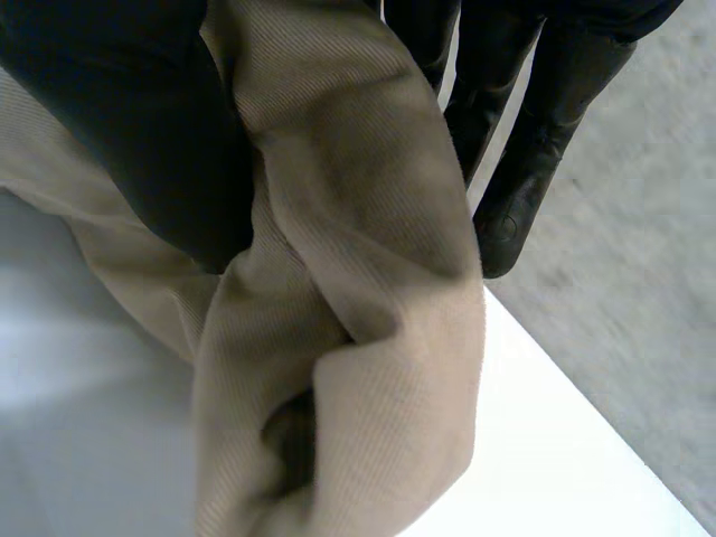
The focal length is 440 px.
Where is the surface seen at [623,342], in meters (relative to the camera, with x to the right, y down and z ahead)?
(0.314, 0.091, 0.510)

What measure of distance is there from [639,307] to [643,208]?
0.369 ft

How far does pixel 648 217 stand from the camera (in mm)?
496

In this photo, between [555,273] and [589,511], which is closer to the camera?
[589,511]

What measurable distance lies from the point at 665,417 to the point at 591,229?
0.227 meters

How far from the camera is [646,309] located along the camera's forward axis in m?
0.498

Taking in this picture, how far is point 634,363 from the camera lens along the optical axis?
0.504 metres

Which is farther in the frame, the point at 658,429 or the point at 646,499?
the point at 658,429

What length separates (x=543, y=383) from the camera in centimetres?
43.6

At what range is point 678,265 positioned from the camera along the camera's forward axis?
0.482 meters

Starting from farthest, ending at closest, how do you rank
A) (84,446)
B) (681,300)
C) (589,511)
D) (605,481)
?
(681,300) → (605,481) → (589,511) → (84,446)

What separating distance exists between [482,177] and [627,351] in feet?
0.901

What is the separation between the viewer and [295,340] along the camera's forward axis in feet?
0.249

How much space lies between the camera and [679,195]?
0.481m

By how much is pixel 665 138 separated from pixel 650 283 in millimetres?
163

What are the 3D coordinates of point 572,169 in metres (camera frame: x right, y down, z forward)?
(0.265, -0.116, 0.533)

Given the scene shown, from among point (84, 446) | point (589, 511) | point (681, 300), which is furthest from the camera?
point (681, 300)

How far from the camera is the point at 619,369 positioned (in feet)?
1.679

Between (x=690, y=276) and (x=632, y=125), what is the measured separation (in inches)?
7.13

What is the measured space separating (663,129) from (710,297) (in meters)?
0.191

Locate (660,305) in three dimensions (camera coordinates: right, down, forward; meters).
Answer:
(0.345, 0.046, 0.491)

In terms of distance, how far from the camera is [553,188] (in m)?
0.544

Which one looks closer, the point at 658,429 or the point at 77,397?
the point at 77,397
